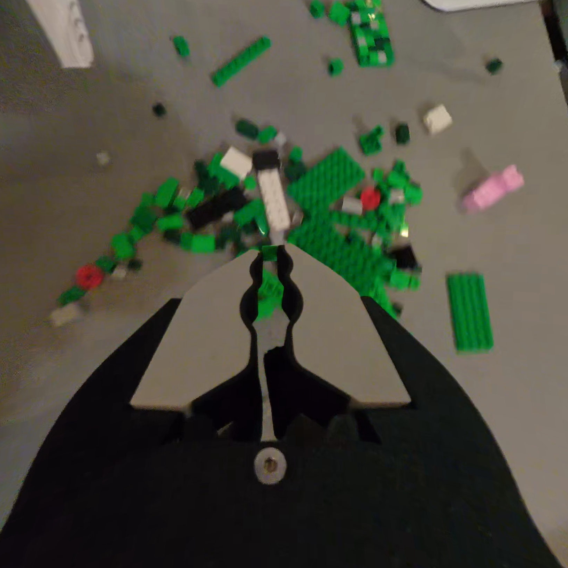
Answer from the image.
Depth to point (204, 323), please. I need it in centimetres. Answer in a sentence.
The camera is 8.5 cm from point (204, 323).
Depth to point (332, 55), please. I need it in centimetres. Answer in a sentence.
The camera is 24.7 cm from point (332, 55).
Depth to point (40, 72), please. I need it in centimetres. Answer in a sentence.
The camera is 19.8 cm from point (40, 72).
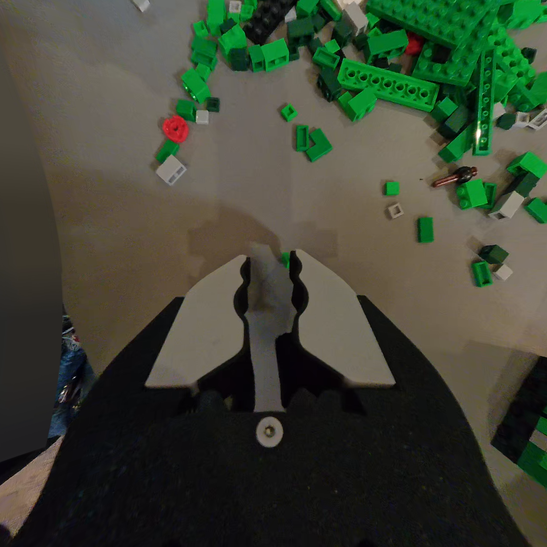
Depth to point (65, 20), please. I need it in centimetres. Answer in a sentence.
The camera is 15.8 cm from point (65, 20).
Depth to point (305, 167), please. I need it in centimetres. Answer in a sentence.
The camera is 15.5 cm from point (305, 167).
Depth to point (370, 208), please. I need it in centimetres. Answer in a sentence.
The camera is 15.3 cm from point (370, 208).
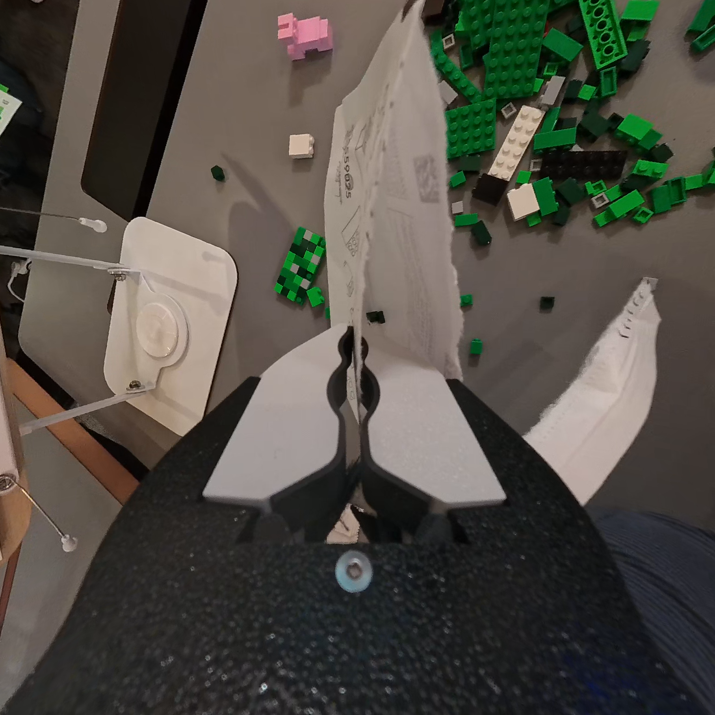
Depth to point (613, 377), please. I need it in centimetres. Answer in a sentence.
The camera is 14.1 cm from point (613, 377).
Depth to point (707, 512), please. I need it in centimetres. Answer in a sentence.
The camera is 22.4 cm from point (707, 512).
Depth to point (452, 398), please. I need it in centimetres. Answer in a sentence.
The camera is 9.0 cm from point (452, 398).
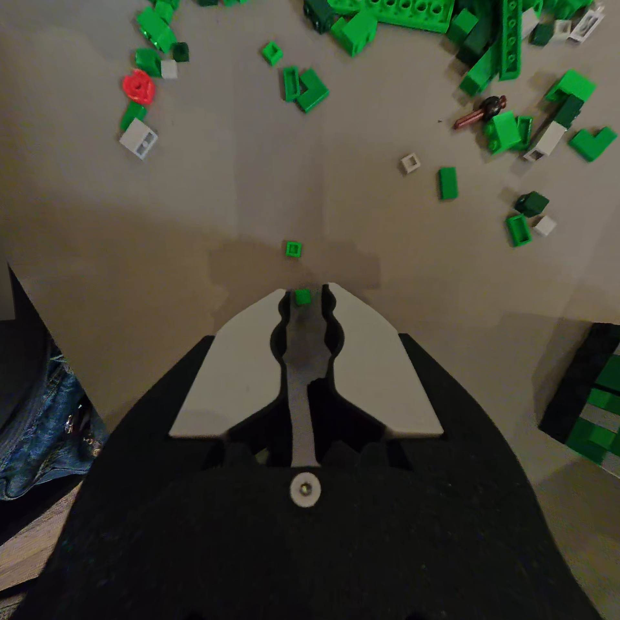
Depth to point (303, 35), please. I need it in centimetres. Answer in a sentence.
The camera is 14.2 cm from point (303, 35).
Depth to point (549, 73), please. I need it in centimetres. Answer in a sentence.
The camera is 13.7 cm from point (549, 73).
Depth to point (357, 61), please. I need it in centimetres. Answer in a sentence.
The camera is 14.1 cm from point (357, 61).
